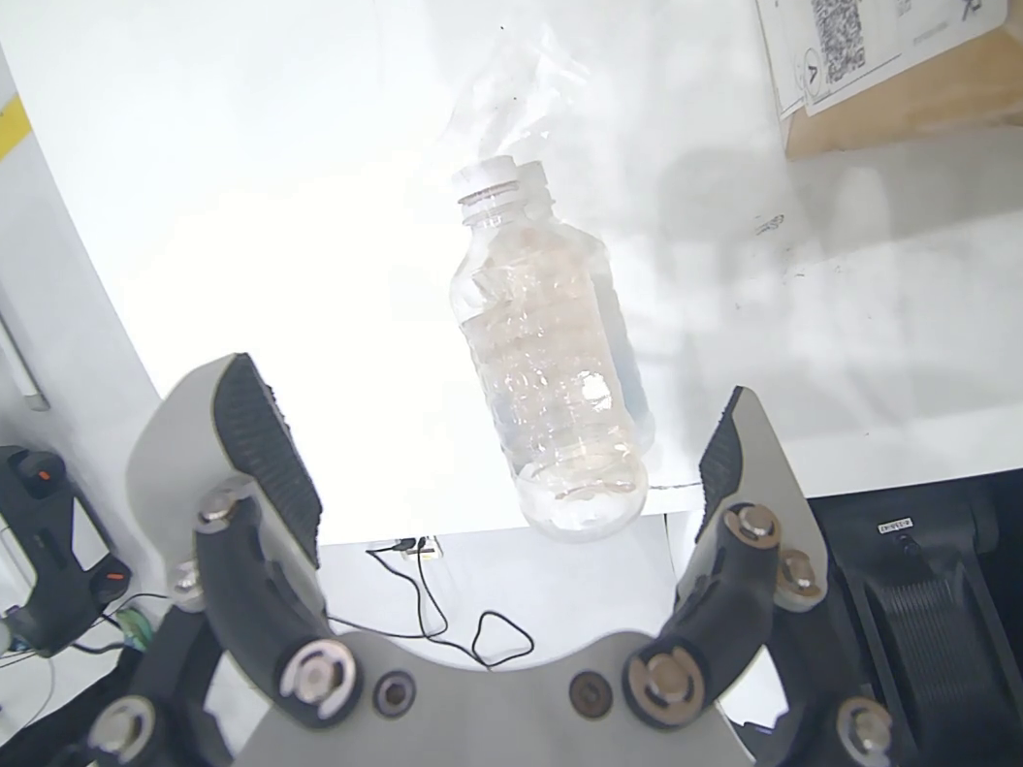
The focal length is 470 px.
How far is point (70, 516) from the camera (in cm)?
142.8
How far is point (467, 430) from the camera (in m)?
0.293
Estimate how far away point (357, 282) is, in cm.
27.9
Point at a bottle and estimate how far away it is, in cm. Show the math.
Location: (522, 287)
Edge pixels: (484, 161), (592, 538)
Apparent size = √((592 - 484)² + (538 - 161)²) = 392 px
Actual size ≈ 17.8 cm
Depth = focal length · actual size / apparent size = 470 · 17.8 / 392 = 21.3 cm
